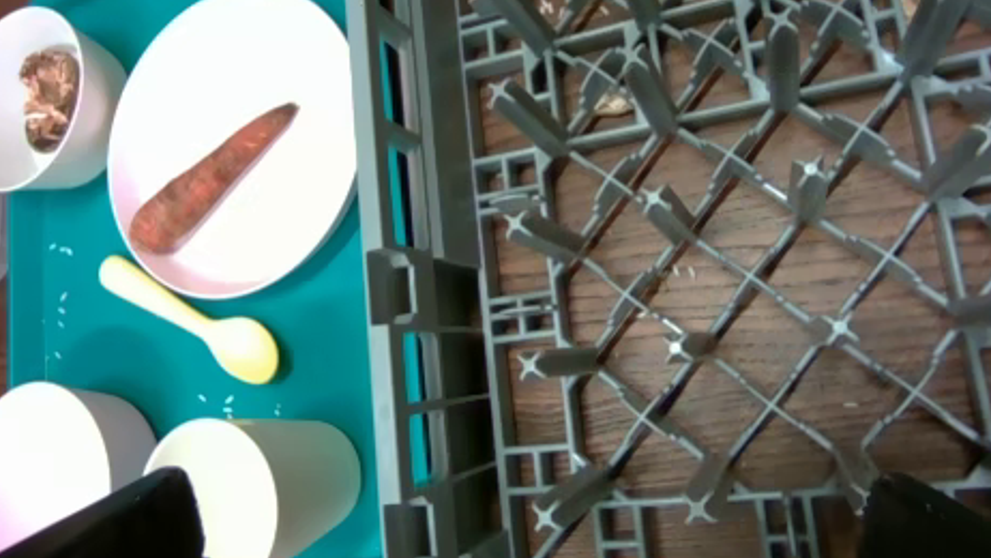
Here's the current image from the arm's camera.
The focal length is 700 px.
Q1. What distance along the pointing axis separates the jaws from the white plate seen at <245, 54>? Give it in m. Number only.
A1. 0.359

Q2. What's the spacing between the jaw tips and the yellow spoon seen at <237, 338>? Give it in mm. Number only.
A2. 340

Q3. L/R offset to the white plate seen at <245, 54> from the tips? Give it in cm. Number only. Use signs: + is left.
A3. 17.4

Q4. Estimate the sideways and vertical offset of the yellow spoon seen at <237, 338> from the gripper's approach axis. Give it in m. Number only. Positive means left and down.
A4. (0.166, 0.135)

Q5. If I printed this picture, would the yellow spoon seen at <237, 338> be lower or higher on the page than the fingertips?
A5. higher

